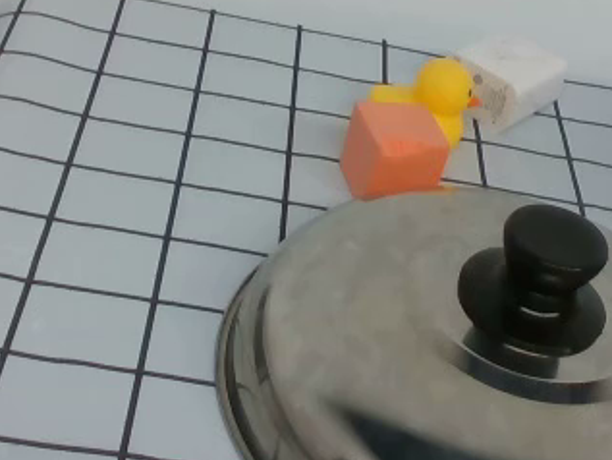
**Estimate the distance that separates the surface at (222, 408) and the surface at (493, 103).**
around 28.1 cm

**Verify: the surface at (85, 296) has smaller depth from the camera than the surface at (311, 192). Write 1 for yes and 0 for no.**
1

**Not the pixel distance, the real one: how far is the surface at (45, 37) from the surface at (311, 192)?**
around 17.7 cm

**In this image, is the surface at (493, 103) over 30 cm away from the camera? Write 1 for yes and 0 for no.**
1

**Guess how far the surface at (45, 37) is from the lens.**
around 62.6 cm

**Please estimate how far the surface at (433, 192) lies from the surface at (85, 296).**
around 17.6 cm

